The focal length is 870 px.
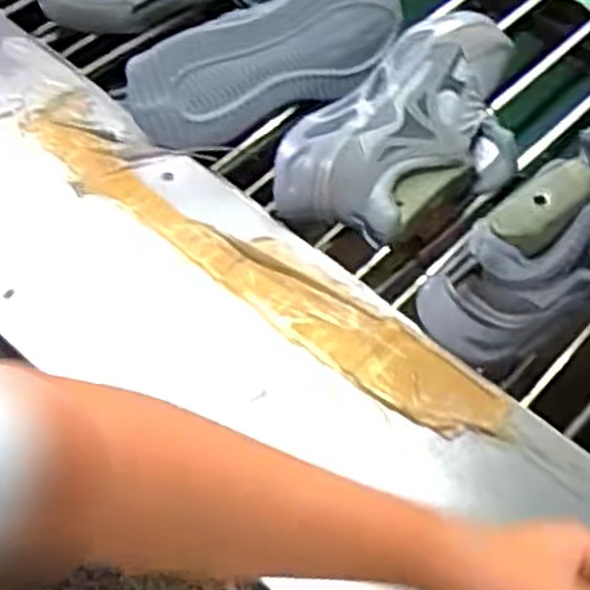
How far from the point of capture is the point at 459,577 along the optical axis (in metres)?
0.469

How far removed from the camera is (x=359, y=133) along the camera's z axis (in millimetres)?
807

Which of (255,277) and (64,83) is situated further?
(64,83)

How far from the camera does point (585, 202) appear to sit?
688 millimetres

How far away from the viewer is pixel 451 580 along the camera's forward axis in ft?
1.549

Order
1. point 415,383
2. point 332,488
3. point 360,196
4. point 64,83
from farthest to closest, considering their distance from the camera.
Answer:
point 64,83 → point 360,196 → point 415,383 → point 332,488

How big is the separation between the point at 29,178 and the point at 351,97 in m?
0.309

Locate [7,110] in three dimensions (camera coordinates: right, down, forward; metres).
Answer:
(-0.280, -0.181, 0.881)

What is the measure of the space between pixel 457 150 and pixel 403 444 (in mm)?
284

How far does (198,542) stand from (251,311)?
0.289 metres

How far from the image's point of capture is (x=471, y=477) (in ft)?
2.207

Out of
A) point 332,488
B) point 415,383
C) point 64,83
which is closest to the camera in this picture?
point 332,488

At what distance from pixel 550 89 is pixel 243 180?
2.184 feet

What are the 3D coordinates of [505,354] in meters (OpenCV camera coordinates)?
(0.179, 0.050, 0.730)

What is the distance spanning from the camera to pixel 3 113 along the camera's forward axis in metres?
0.872

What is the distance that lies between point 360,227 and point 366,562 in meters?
0.367

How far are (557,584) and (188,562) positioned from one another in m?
0.200

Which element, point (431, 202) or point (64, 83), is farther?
point (64, 83)

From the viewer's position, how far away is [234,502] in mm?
479

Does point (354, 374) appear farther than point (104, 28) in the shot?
No

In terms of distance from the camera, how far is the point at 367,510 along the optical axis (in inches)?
18.70

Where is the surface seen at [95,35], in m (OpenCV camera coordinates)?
(-0.219, -0.287, 0.977)

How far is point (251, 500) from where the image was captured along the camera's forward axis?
479 millimetres
